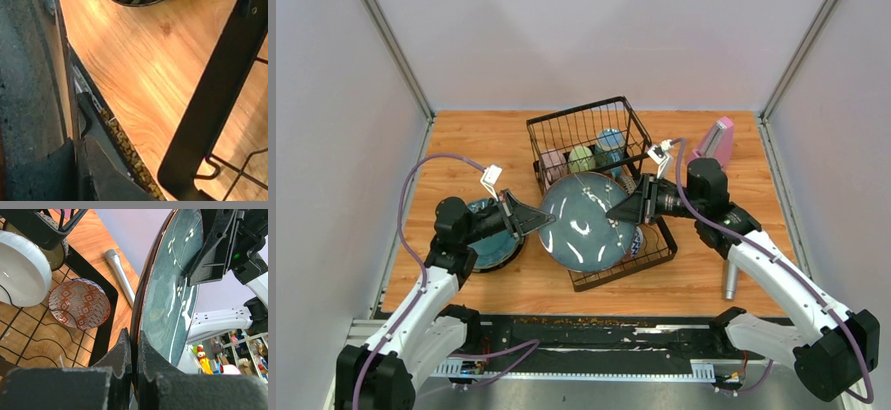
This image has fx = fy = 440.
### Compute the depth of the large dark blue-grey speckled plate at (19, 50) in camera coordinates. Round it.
0.10 meters

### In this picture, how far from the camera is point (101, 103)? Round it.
0.54 meters

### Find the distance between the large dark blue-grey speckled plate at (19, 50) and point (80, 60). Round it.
0.49 meters

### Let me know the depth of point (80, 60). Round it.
0.58 meters

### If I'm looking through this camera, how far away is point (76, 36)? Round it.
0.60 meters

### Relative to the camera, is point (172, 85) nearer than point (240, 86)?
no

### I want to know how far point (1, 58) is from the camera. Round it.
0.09 meters

